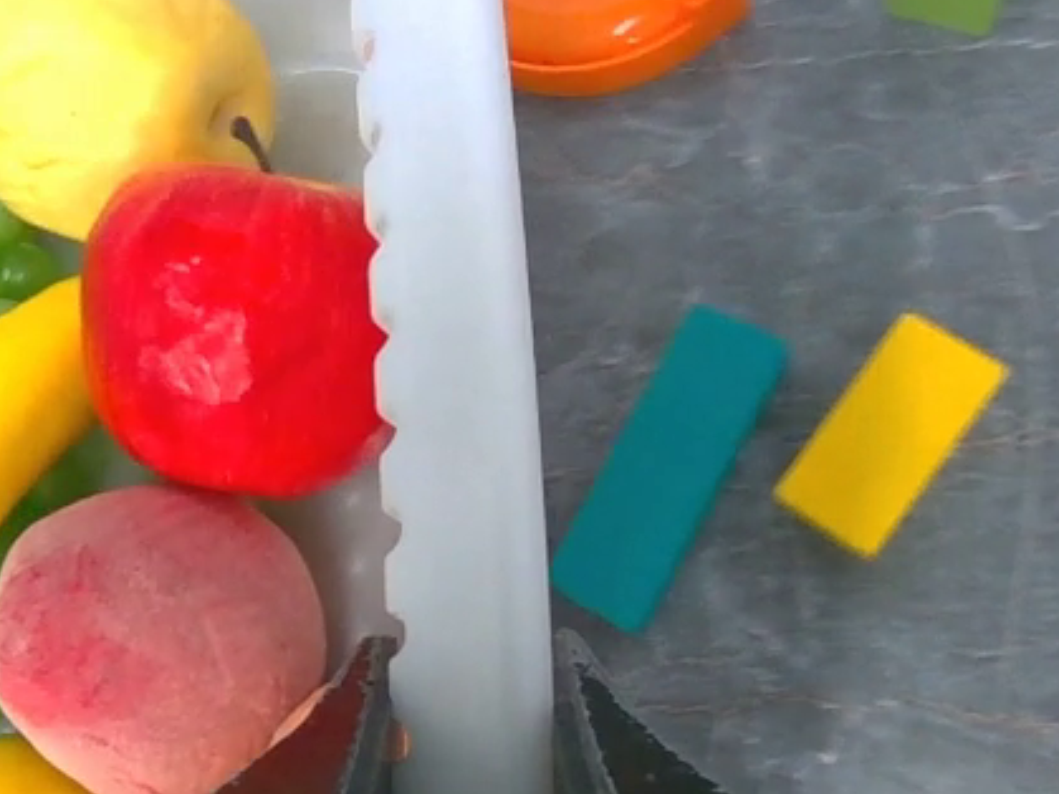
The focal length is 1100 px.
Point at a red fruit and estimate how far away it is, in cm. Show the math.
Pixel: (228, 304)
Endpoints: (228, 166), (237, 492)
Apparent size = sqrt((237 - 228)**2 + (492 - 166)**2) = 326 px
Actual size ~ 5.5 cm
Depth = focal length * actual size / apparent size = 1100 * 5.5 / 326 = 18.6 cm
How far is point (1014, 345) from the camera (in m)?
0.244
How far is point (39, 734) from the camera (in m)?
0.183
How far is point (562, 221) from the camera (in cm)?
27.9
